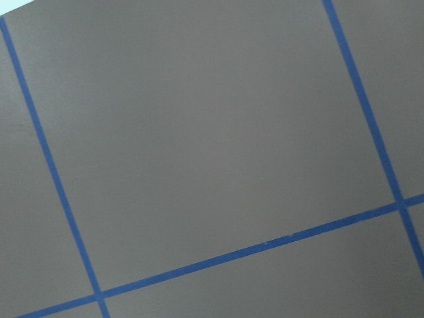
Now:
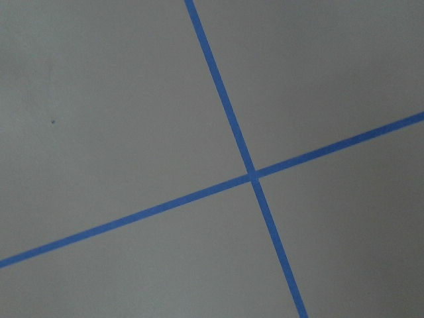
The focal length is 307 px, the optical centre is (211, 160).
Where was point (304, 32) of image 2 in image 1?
[151, 166]
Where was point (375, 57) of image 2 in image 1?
[215, 192]
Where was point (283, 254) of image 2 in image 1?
out of view
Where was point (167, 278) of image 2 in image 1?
out of view
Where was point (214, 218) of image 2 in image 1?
out of view
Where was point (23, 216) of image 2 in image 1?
out of view
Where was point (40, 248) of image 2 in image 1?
out of view
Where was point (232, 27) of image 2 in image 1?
[87, 158]
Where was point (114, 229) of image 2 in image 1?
out of view
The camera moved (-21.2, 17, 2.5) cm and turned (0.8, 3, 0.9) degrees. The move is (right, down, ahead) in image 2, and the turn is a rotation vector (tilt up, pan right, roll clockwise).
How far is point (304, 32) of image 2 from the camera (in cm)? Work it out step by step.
Match in image 1: (151, 166)
Lens distortion: small
Without the rotation = (151, 166) rotated by (-0.8, -3, -0.9) degrees = (134, 171)
Disparity in x = 134 - 304 = -170 px
Pixels from centre = 134 - 211 = -77 px
Depth = (focal length · move right - pixels from centre · move ahead) / disparity = (307 · (-21.2) - (-77) · 2.5) / (-170) = (-6508.4 - (-192.5)) / (-170) = -6315.9 / (-170) = 37.2 cm
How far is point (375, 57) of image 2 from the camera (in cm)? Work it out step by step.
Match in image 1: (215, 192)
Lens distortion: small
Without the rotation = (215, 192) rotated by (-0.8, -3, -0.9) degrees = (199, 196)
Disparity in x = 199 - 375 = -176 px
Pixels from centre = 199 - 211 = -12 px
Depth = (focal length · move right - pixels from centre · move ahead) / disparity = (307 · (-21.2) - (-12) · 2.5) / (-176) = (-6508.4 - (-30)) / (-176) = -6478.4 / (-176) = 36.8 cm
